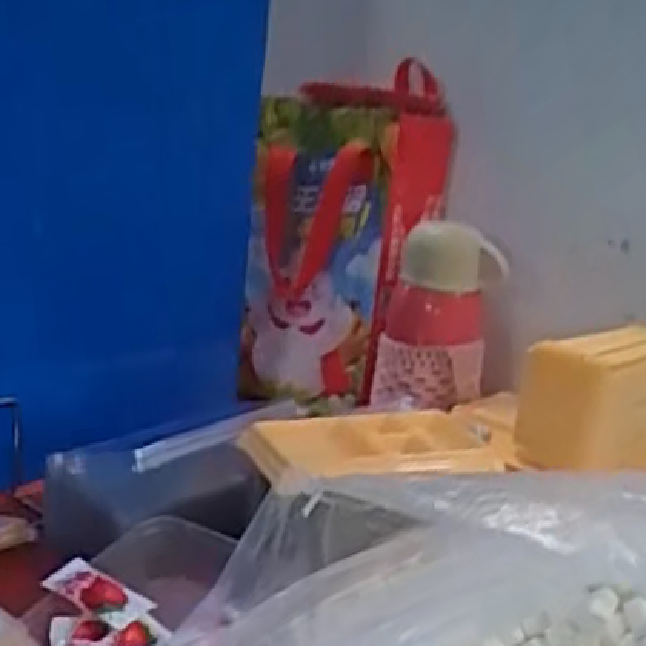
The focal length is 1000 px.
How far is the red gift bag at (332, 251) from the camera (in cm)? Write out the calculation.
Endpoints: (397, 67), (367, 400)
Actual size ≈ 31.9 cm
Apparent size = sqrt((397 - 367)^2 + (400 - 67)^2) = 334 px
Depth = focal length * actual size / apparent size = 1000 * 31.9 / 334 = 95.5 cm
